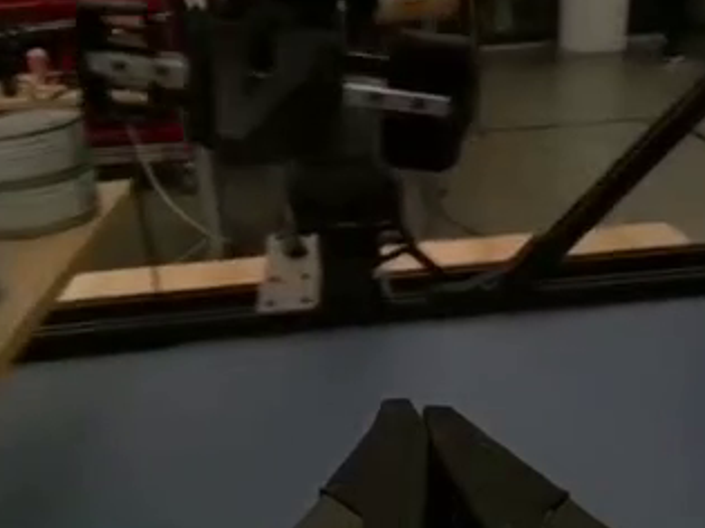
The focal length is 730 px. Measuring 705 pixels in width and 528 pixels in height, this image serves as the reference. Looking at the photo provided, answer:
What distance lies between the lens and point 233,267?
77.0cm

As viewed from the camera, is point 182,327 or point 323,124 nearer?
point 323,124

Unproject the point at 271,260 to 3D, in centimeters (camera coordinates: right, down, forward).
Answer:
(-8.0, -0.2, 72.4)

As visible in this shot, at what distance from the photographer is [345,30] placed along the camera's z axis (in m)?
0.355

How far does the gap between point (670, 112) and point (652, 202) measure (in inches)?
105.97

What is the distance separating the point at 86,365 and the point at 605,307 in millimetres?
447

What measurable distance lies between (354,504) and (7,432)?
20.68 inches

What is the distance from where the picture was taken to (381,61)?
35.0 cm

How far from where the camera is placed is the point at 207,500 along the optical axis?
43.5 centimetres

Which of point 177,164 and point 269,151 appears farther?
point 177,164

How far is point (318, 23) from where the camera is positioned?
35.3 cm

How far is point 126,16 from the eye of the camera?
1.154 ft

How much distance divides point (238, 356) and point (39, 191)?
21.3 centimetres

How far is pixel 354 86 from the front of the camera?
0.351 meters

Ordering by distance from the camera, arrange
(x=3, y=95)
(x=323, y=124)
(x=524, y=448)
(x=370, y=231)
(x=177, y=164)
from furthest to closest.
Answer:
1. (x=177, y=164)
2. (x=3, y=95)
3. (x=370, y=231)
4. (x=524, y=448)
5. (x=323, y=124)

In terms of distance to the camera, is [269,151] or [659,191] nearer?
[269,151]

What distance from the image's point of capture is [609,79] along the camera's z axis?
195.16 inches

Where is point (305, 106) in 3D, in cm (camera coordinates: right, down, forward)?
(-2.1, -7.0, 33.2)

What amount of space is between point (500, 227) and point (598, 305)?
2.334 metres

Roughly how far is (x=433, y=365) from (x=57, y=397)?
29.5 cm

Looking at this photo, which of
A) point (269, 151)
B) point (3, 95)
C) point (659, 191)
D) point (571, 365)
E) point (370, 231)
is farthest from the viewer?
point (659, 191)

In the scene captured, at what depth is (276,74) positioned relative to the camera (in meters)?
0.322

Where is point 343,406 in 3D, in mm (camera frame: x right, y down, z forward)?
(-6, 103, 518)
